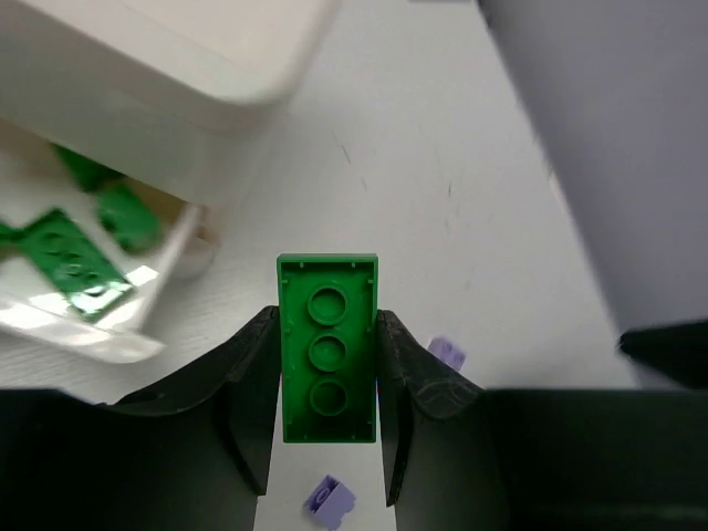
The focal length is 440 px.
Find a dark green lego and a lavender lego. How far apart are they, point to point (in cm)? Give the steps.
Dark green lego: pixel (325, 290), depth ≈ 14.5 cm
Lavender lego: pixel (444, 349), depth ≈ 41.4 cm
Gap in the image plane ≈ 12.2 cm
Depth gap = 41.4 - 14.5 = 26.9 cm
Total distance = sqrt(gap in the image plane^2 + depth gap^2) = sqrt(12.2^2 + 26.9^2) = 29.5 cm
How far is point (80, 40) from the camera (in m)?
0.13
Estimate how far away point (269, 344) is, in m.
0.12
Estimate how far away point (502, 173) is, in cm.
52.1
